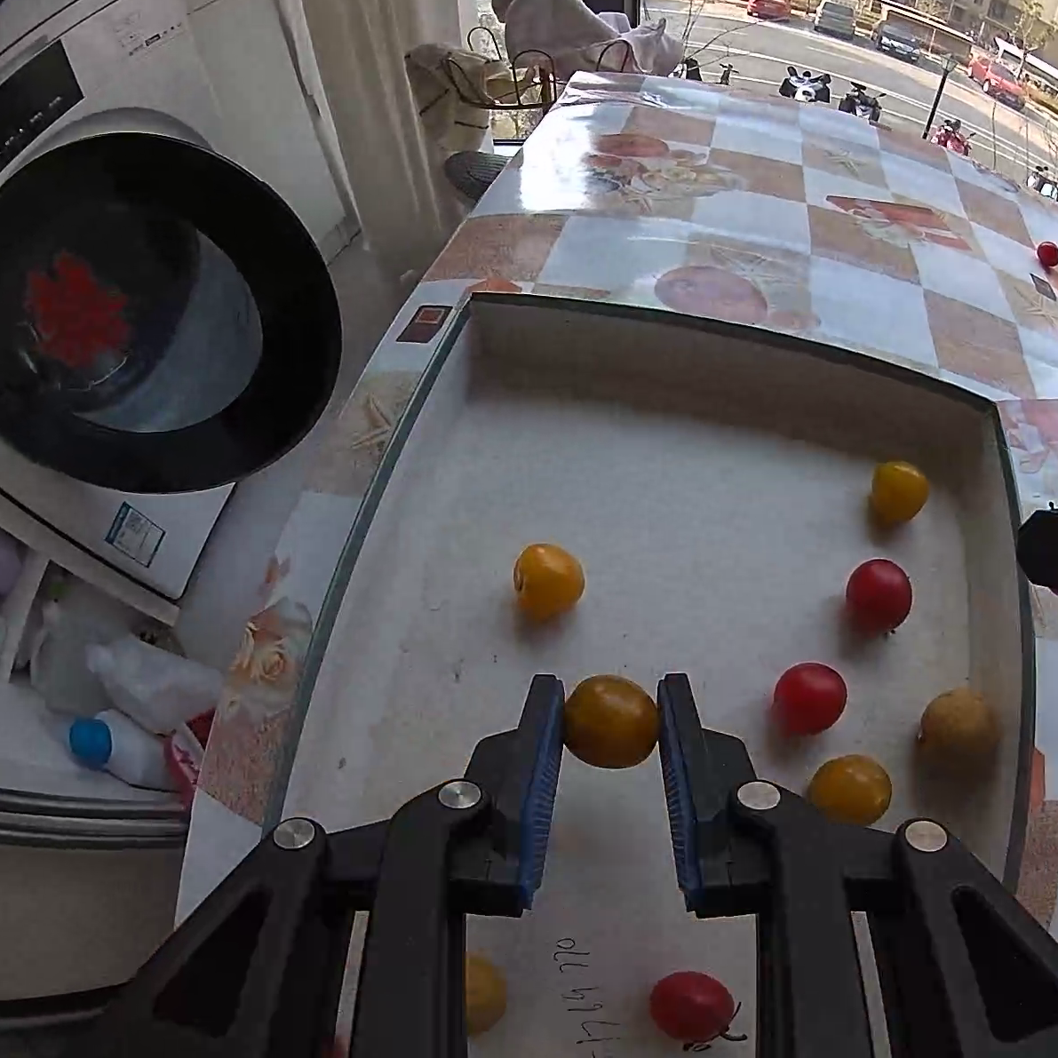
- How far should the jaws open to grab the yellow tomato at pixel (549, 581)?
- 2.0 cm
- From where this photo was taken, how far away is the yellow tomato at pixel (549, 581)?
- 15.5 cm
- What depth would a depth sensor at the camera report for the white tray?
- 19.2 cm
